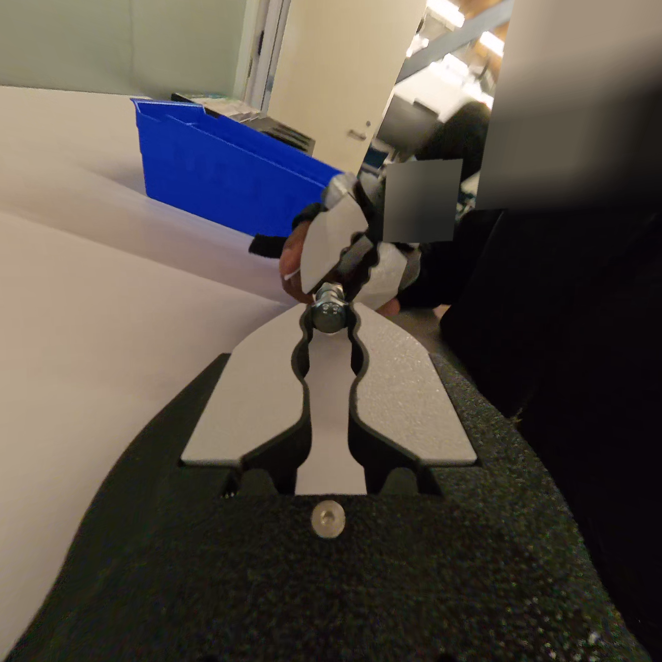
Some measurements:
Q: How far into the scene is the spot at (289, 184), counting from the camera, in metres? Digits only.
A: 0.345
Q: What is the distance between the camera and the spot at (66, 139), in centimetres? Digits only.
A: 39.6
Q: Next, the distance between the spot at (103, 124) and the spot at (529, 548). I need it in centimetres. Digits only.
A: 75.8
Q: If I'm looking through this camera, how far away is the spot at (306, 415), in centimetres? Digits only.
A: 7.4
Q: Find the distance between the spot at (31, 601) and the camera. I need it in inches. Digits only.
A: 3.9
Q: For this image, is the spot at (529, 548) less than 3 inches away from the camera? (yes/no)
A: yes
